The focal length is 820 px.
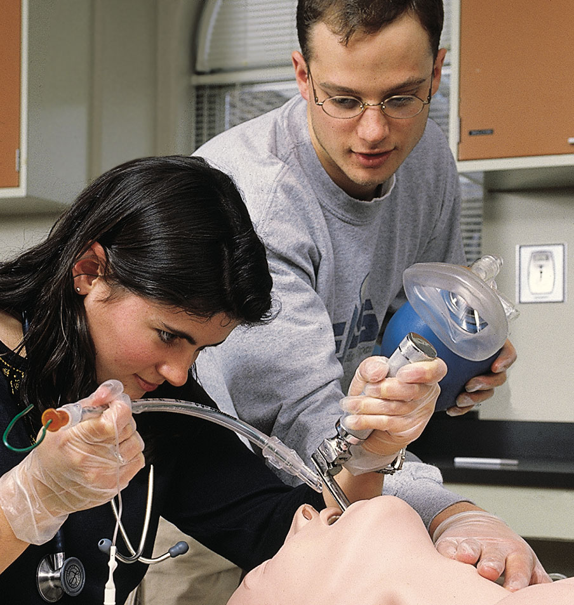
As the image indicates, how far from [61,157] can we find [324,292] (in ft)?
5.43

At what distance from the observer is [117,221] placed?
3.68ft

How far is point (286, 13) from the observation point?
10.8 ft

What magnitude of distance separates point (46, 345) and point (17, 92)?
5.89ft

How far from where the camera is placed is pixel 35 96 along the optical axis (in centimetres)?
272

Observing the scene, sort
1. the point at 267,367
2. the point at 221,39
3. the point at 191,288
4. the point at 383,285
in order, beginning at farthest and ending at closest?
the point at 221,39, the point at 383,285, the point at 267,367, the point at 191,288

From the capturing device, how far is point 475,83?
2.46 meters

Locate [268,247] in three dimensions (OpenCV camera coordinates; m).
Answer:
(-0.03, -0.10, 1.44)

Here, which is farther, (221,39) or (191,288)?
(221,39)

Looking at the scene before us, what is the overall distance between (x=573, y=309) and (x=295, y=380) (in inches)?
65.4

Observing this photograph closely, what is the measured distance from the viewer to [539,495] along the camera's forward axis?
86.1 inches

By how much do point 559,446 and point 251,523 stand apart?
1.60 meters

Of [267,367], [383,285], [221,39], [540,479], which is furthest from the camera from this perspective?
[221,39]

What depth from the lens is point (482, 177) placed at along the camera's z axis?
2.60 meters

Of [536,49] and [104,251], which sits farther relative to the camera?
[536,49]

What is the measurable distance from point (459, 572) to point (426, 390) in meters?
0.26

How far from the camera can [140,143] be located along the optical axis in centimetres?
331

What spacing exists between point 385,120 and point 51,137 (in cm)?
171

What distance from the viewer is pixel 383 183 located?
5.47 feet

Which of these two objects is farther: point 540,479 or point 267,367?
point 540,479

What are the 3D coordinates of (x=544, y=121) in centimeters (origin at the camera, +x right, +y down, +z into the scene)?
(75, -53, 238)

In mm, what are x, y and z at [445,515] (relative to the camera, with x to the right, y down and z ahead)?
(217, 291, 1124)

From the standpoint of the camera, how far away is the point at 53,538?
114 centimetres
